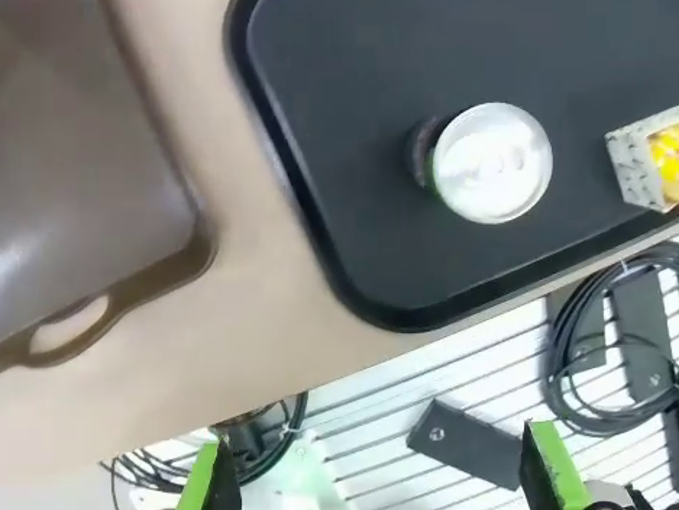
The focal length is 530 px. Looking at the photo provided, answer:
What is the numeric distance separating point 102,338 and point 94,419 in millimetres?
75

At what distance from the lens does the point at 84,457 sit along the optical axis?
38.8 cm

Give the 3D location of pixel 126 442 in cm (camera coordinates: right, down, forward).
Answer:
(-17.5, 15.0, 38.5)

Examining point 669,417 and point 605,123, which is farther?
point 669,417

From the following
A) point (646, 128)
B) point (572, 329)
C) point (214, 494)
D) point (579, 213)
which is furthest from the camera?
point (572, 329)

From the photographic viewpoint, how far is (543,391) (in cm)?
53.5

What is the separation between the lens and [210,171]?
0.335m

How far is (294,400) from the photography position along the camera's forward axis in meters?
0.533

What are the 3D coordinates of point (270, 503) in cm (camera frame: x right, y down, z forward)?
(-7.8, 27.2, 52.9)

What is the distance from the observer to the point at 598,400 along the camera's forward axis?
53.6cm

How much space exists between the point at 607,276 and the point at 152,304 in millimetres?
435

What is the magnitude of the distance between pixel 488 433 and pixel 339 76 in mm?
409

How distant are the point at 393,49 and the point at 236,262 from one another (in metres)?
0.174

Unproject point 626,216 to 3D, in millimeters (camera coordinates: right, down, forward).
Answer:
(207, -30, 341)

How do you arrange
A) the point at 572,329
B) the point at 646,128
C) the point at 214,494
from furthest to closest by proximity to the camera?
the point at 572,329 > the point at 646,128 > the point at 214,494

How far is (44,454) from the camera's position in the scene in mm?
388

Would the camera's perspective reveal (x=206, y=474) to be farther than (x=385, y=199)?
No

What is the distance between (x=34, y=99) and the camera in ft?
1.049

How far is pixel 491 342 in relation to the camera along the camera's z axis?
1.721 ft

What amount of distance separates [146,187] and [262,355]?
0.142 meters

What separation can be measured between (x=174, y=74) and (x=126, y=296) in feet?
0.499

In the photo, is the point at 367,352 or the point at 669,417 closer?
the point at 367,352

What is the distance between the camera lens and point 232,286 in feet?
1.160
